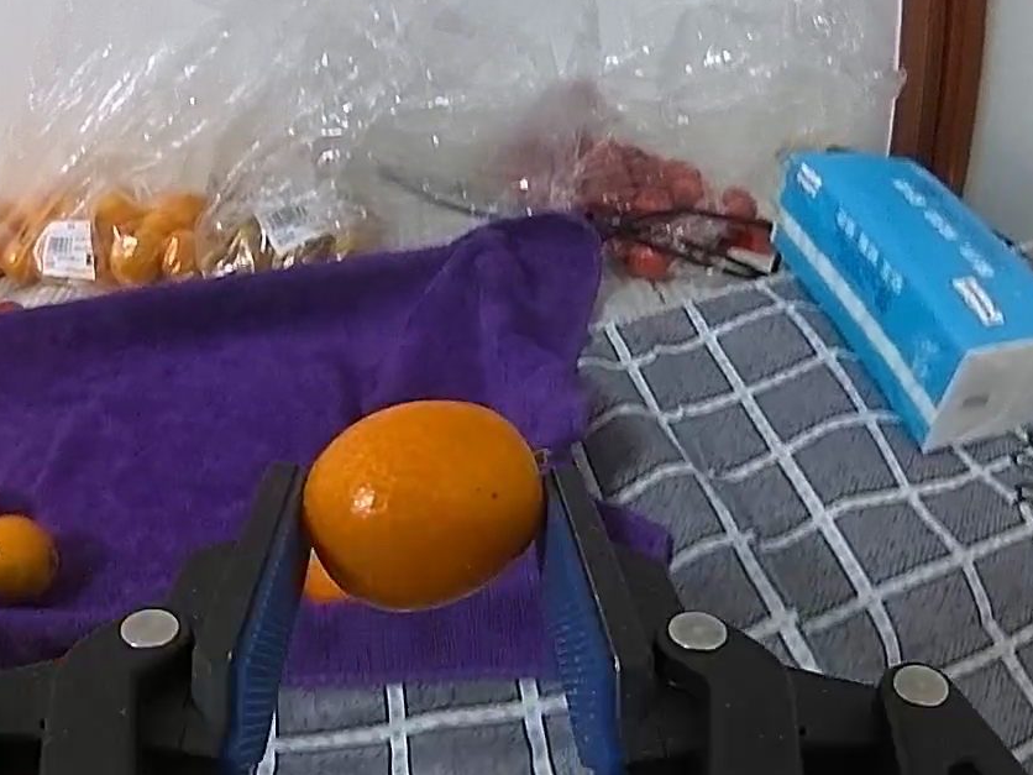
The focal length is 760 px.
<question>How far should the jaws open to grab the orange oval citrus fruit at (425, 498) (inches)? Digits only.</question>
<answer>1.4</answer>
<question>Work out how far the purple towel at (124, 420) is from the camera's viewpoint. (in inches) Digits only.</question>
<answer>13.7</answer>
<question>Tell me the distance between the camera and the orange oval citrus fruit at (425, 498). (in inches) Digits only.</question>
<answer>4.0</answer>
